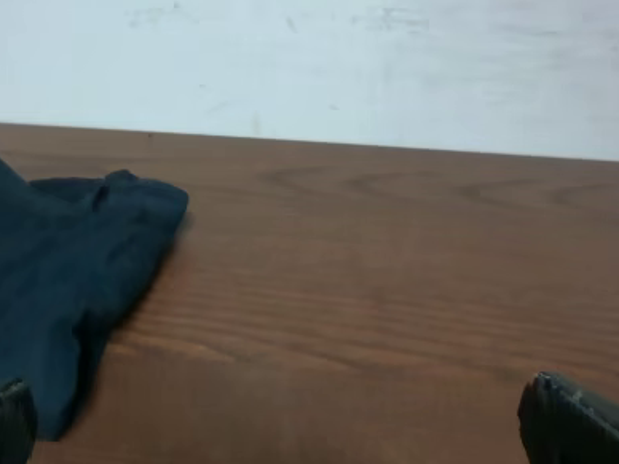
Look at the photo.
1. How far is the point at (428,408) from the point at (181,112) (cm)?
44
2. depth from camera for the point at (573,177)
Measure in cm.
58
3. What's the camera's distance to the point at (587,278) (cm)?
42
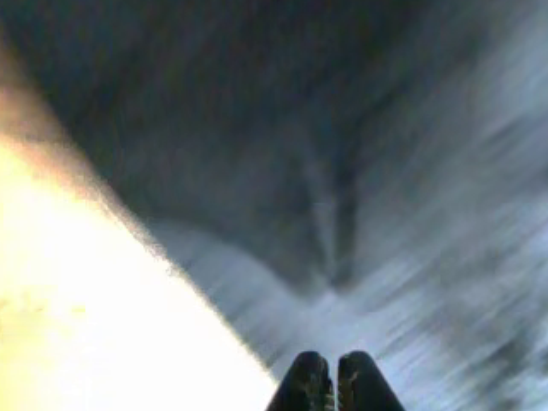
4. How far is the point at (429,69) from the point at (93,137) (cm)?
5
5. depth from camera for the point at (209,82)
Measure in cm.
8
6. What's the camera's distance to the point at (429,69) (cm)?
8
